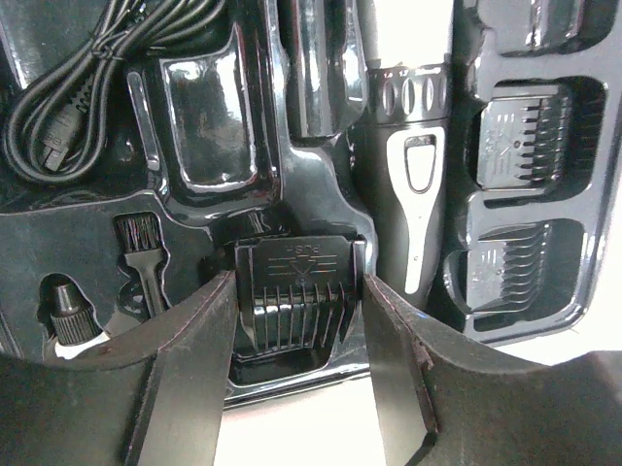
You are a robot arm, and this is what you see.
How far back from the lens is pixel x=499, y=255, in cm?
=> It's 17.9 cm away.
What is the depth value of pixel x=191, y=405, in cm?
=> The camera is 8.6 cm from pixel x=191, y=405.
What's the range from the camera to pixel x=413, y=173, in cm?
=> Looks like 15.1 cm.
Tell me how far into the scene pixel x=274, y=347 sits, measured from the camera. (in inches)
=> I'd estimate 6.1 in.
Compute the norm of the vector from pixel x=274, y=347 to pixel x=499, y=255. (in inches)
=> roughly 4.4 in
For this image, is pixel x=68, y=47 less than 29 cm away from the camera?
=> yes
